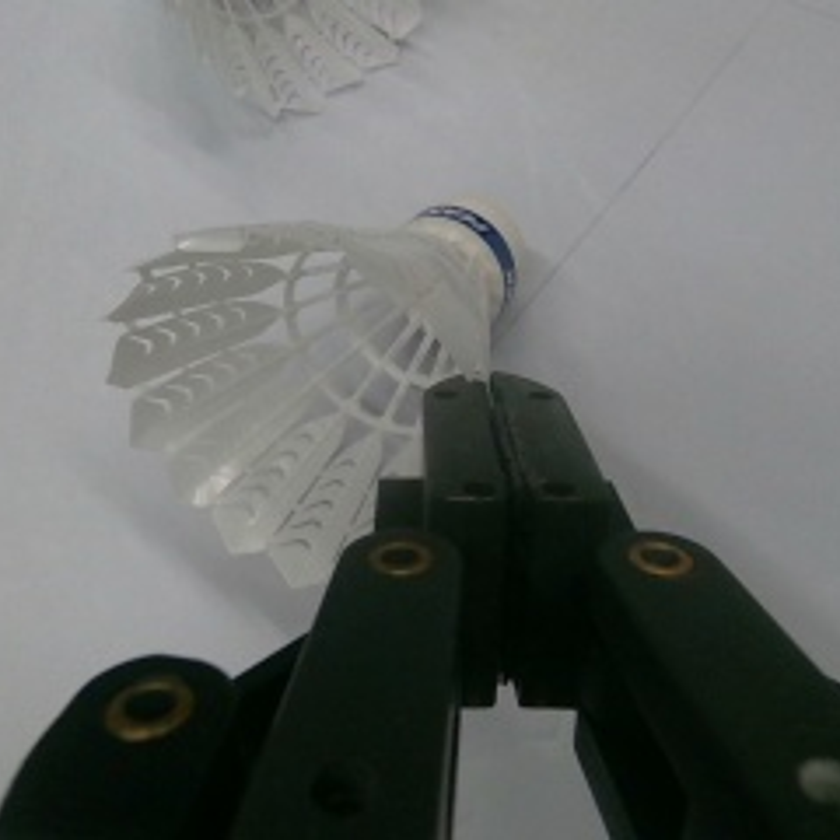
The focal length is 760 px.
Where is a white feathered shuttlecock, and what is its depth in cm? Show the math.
Position in the image: (288, 50)
Endpoints: (204, 59), (397, 59)
Size in the image = 397 − 204 = 193 px
Actual size ≈ 5.3 cm
Depth = focal length × actual size ÷ size in the image = 760 × 5.3 ÷ 193 = 20.9 cm
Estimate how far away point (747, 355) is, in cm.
15.5
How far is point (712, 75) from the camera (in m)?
0.19
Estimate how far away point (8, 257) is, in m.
0.19
